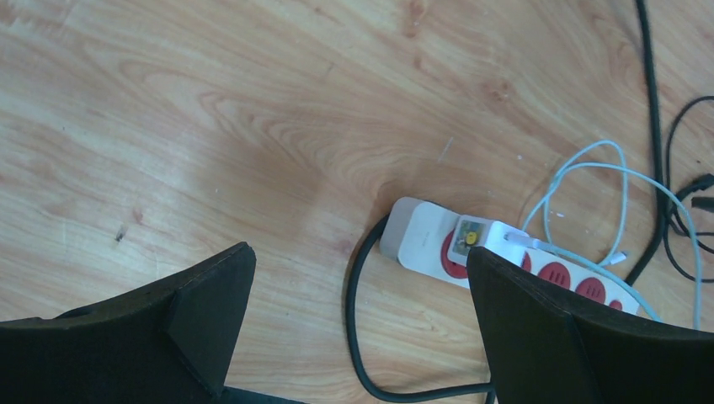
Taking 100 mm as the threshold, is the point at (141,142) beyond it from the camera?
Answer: yep
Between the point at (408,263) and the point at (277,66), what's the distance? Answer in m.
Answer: 0.151 m
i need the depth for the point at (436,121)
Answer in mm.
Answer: 270 mm
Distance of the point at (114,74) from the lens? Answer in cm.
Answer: 20.1 cm
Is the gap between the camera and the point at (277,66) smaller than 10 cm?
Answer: nope
